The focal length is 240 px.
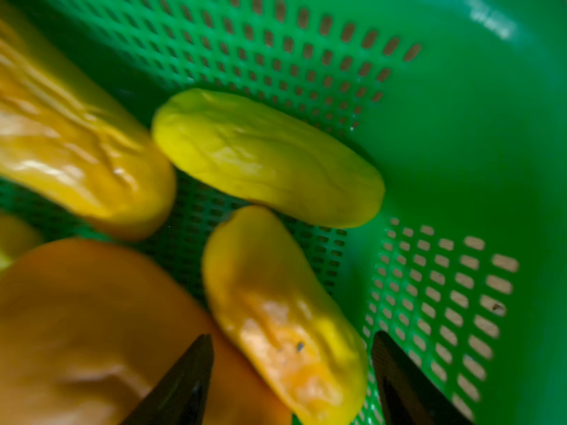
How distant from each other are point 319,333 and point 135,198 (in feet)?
0.378

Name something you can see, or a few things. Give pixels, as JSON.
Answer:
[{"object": "perforated green plastic basket", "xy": [494, 129]}]

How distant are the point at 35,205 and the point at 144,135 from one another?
0.297 feet

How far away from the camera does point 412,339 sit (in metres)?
0.127

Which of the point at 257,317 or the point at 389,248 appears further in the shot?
the point at 389,248

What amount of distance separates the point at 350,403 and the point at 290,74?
6.17 inches

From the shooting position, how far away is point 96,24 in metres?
0.106

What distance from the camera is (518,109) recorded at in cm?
7.0

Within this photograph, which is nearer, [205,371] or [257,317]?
[205,371]

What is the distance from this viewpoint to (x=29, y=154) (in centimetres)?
10.4

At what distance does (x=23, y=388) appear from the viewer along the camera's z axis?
0.290 feet

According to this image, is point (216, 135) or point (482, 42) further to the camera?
point (216, 135)

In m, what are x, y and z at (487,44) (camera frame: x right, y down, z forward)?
(0.057, -0.044, 0.066)

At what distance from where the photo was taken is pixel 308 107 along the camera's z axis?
13.1 cm

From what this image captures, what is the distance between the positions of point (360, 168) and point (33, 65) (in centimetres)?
15.7

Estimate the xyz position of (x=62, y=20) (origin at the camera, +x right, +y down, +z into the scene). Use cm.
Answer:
(-9.9, -8.0, 10.6)

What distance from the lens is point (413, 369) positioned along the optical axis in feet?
0.233

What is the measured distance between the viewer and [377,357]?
90 mm
